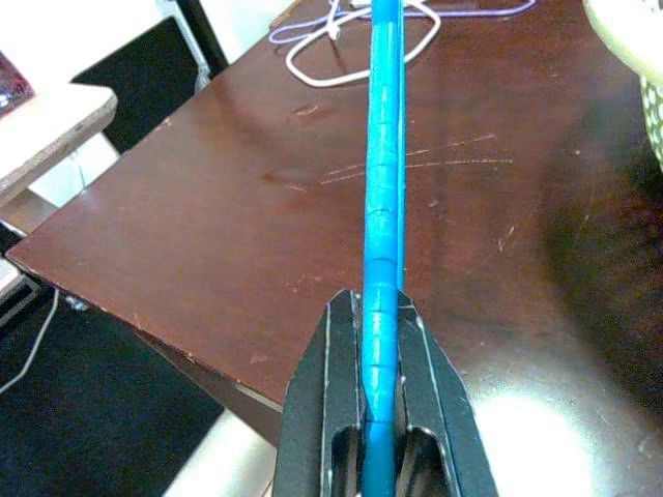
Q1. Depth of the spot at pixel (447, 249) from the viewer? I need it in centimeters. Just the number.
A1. 22.0

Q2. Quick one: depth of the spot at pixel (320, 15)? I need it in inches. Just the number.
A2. 18.8

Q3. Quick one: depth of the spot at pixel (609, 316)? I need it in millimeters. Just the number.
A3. 176

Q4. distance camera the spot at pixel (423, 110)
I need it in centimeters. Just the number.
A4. 30.5

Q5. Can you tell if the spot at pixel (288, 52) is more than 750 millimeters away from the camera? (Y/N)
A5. N

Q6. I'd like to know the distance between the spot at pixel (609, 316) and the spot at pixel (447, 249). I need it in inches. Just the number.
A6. 3.0

